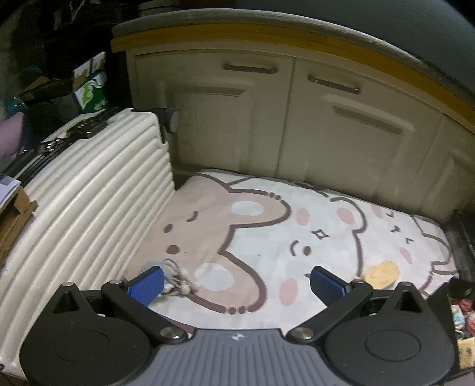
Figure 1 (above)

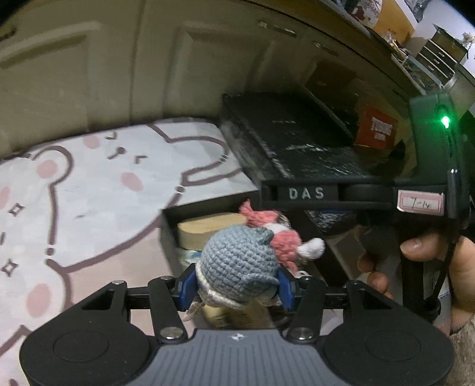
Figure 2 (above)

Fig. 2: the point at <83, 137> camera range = 14.5 in.
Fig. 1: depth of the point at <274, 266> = 14.0 in.
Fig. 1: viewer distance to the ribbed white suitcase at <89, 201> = 10.0 in.
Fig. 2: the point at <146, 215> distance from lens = 12.2 in.
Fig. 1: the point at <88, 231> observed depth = 10.3 in.
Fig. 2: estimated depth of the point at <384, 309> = 2.5 in.
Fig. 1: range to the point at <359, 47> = 10.5 in.
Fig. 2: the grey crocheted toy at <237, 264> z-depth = 4.4 in.
